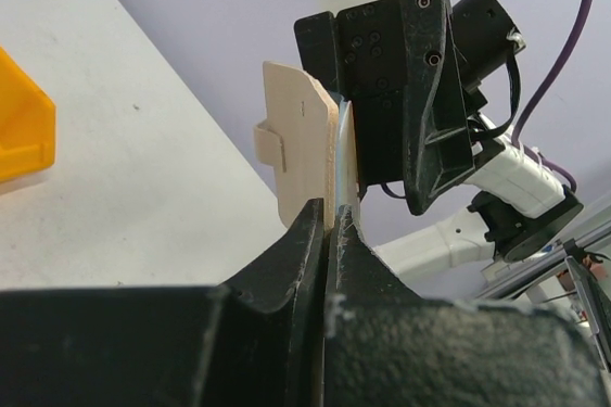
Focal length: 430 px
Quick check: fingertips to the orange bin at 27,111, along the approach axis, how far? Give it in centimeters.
Around 22 cm forward.

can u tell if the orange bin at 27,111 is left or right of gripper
Left, as far as I can tell.

